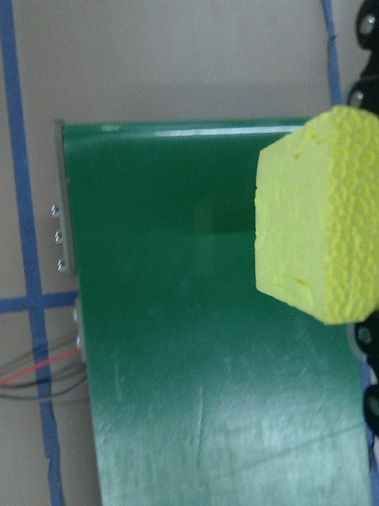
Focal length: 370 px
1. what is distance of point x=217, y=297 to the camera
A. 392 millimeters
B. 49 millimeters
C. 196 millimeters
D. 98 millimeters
C
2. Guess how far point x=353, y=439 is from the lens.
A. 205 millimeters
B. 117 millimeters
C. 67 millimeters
A
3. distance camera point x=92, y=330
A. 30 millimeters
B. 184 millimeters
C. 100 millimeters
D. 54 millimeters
B
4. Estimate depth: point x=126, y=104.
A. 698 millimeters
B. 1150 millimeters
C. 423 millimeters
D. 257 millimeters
D
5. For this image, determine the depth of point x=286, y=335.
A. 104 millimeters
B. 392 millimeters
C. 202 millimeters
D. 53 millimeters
C
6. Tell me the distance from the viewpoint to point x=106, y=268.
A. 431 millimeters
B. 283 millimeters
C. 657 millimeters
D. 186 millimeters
D
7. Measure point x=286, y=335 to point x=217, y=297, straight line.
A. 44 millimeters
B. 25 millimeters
A
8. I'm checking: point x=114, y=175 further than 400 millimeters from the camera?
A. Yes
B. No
B
